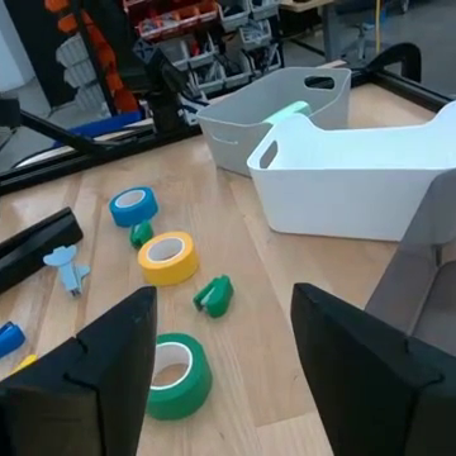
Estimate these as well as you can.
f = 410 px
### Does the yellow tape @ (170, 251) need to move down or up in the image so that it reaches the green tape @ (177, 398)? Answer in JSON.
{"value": "down"}

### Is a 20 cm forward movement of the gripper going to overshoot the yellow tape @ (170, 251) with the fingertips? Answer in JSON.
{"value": false}

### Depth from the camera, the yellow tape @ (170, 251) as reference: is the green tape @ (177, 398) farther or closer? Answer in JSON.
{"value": "closer"}

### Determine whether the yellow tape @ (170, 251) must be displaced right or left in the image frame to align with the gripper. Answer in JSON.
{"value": "right"}

